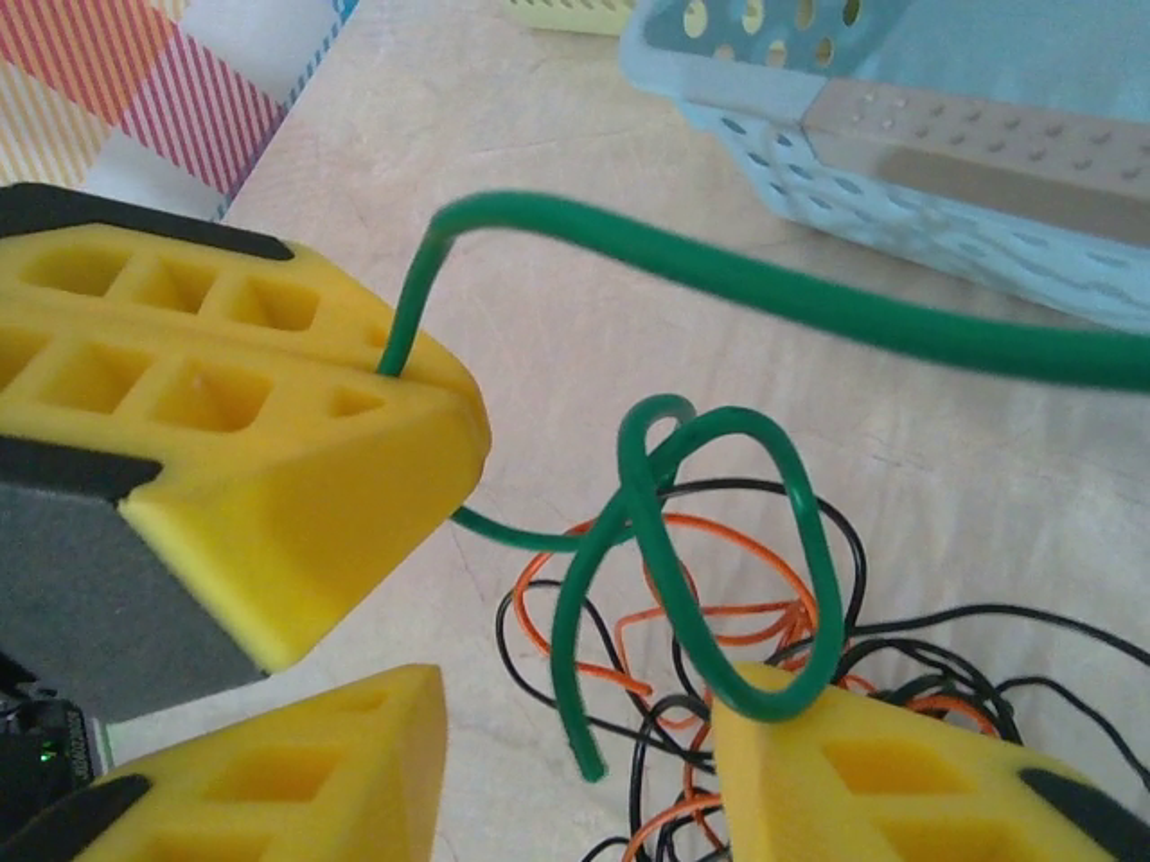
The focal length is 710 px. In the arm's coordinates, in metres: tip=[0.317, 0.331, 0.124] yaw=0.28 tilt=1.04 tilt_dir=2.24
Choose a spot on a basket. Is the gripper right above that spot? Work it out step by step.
Basket: at (964, 139)
Where the gripper would land: (819, 736)
Gap right in the image ≈ 0.063 m
Gap up in the image ≈ 0.083 m
Image right, in the arm's axes = (cos(yaw), sin(yaw)) = (cos(0.28), sin(0.28)) = (0.961, 0.276)
Image up, in the arm's axes = (-sin(yaw), cos(yaw)) = (-0.276, 0.961)
Move = gap right × image right + gap up × image up = 0.063 × (0.961, 0.276) + 0.083 × (-0.276, 0.961) = (0.038, 0.097) m
Target = tip + move = (0.317, 0.331) + (0.038, 0.097) = (0.355, 0.428) m
Distance to move = √(0.038² + 0.097²) = 0.104 m
Lined up (within 0.02 m)? 0.104 ≥ 0.02, so no
